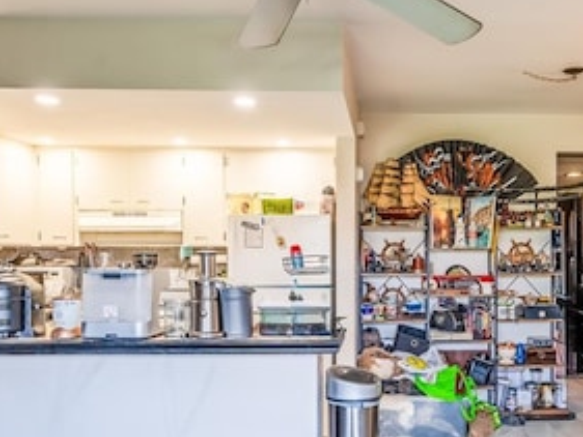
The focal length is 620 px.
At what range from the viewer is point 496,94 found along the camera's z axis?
4613 millimetres

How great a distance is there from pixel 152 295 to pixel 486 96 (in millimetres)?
2912

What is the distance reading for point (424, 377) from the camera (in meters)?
4.38

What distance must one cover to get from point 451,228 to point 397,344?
1029 millimetres

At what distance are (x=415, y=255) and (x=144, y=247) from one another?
2.28m

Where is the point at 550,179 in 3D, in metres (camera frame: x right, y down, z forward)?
(2.30, -0.36, 5.24)

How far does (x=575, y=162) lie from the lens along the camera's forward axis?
5827 millimetres

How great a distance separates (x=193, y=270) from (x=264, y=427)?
2.13m

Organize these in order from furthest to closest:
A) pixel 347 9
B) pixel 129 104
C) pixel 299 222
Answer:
pixel 299 222 → pixel 129 104 → pixel 347 9

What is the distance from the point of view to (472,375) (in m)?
4.71

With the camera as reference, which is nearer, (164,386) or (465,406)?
(164,386)

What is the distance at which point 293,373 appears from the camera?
3.07 metres

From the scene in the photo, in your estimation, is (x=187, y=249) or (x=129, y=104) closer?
(x=129, y=104)

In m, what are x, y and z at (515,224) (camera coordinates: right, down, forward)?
(1.85, 0.05, 4.92)

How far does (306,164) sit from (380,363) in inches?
70.4

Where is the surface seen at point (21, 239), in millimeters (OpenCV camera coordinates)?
(-2034, 187, 5364)

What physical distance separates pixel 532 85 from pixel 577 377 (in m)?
3.45

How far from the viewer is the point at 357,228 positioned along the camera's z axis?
16.1 ft

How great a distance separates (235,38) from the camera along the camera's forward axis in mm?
3346

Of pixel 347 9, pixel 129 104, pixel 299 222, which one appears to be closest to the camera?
pixel 347 9

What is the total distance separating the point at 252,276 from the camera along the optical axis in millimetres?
4669

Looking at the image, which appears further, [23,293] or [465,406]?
[465,406]

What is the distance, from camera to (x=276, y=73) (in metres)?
3.30
